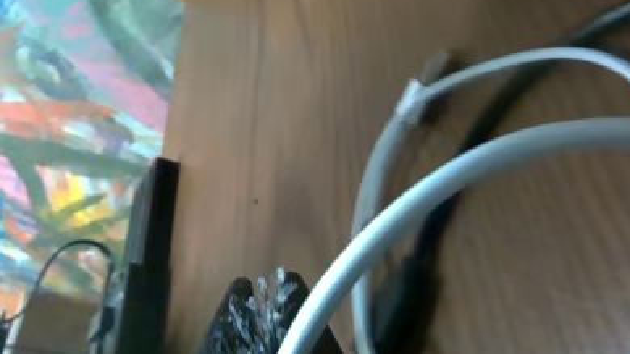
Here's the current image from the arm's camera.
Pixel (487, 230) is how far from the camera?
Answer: Around 5.8 inches.
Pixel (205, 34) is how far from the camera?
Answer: Around 20.2 inches.
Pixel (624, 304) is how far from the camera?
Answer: Around 4.5 inches.
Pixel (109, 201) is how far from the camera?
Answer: Around 43.8 inches.
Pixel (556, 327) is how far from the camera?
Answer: Around 4.9 inches.
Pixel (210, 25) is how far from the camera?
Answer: Around 19.8 inches.
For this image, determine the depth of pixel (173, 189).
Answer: Around 17.0 inches.
